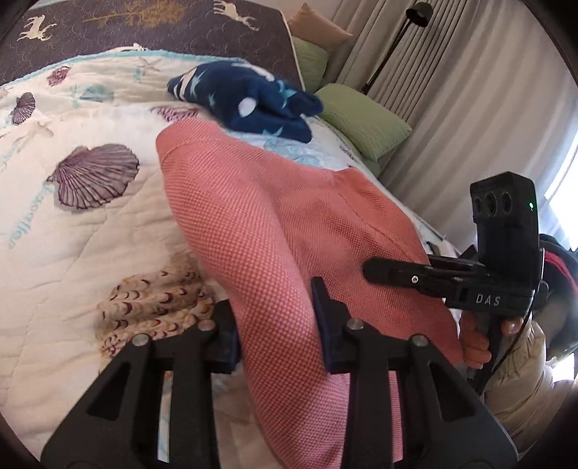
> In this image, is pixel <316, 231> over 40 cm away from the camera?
no
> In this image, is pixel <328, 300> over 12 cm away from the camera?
no
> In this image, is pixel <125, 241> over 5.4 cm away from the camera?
yes
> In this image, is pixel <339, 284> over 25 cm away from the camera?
no
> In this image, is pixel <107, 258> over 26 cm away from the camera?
no
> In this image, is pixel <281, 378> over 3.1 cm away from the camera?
yes
